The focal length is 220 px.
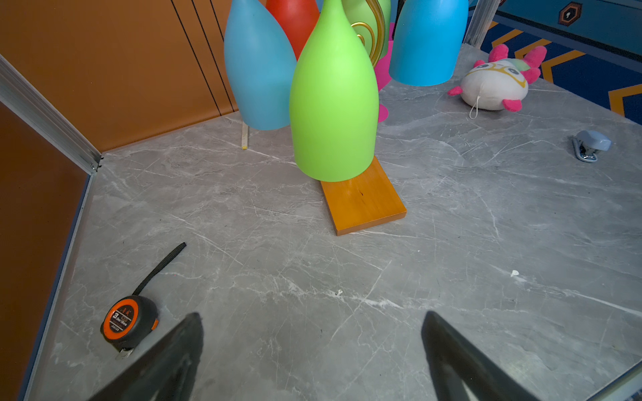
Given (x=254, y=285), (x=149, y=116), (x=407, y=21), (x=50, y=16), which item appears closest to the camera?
(x=407, y=21)

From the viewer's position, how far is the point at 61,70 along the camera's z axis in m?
0.462

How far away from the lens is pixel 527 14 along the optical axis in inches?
24.85

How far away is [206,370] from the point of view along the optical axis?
0.284 meters

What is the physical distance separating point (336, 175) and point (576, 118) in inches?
24.92

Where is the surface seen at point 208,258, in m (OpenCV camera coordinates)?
(-0.173, 0.095, 0.372)

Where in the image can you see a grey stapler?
(589, 144)

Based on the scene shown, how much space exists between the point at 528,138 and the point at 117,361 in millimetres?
791

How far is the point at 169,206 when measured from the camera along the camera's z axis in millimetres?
444

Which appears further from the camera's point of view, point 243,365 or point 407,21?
point 243,365

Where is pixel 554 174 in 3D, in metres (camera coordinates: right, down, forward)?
(0.440, -0.037, 0.409)

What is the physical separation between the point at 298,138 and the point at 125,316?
0.318 m

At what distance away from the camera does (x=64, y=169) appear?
50.5cm

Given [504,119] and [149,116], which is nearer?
[504,119]

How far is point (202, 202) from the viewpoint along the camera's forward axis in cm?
44.2

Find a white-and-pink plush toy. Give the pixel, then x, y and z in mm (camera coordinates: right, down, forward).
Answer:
(493, 87), at (380, -215, 473)

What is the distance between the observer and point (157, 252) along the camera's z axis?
38.7 cm

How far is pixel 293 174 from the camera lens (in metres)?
0.464

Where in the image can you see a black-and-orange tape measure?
[126,321]

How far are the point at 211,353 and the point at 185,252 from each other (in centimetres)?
16.0
